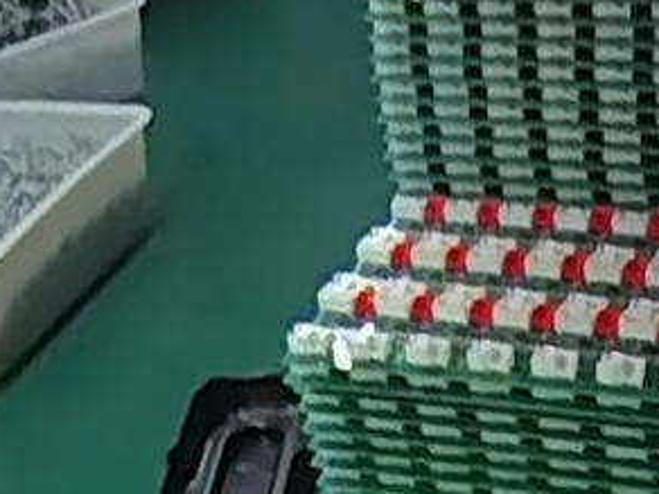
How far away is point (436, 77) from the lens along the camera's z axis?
1.947 ft

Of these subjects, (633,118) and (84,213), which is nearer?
(633,118)

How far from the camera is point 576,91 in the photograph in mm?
569

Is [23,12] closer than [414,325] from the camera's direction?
No

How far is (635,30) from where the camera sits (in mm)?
545

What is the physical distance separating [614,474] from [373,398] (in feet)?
0.277

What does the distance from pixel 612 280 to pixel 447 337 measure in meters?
0.063

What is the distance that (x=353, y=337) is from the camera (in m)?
0.535

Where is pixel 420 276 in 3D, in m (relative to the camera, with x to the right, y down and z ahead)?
(0.033, 0.010, 0.563)

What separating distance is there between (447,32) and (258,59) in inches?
26.95

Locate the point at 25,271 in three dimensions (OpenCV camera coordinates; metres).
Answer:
(-0.145, 0.012, 0.774)

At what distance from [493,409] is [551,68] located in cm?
13.3

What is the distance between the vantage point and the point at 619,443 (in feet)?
1.640

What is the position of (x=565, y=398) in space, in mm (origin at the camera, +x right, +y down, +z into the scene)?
(74, 48, 496)

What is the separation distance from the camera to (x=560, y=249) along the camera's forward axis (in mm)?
557

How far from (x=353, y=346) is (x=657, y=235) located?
0.386 feet

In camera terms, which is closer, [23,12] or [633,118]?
[633,118]

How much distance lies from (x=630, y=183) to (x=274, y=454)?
19.8 centimetres

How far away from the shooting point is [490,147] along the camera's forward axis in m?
0.597

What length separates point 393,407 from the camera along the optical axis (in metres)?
0.534

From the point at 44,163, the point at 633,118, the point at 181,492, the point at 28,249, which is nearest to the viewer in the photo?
the point at 633,118

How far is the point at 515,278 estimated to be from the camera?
549 millimetres

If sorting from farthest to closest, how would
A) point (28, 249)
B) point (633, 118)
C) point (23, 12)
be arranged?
1. point (23, 12)
2. point (28, 249)
3. point (633, 118)
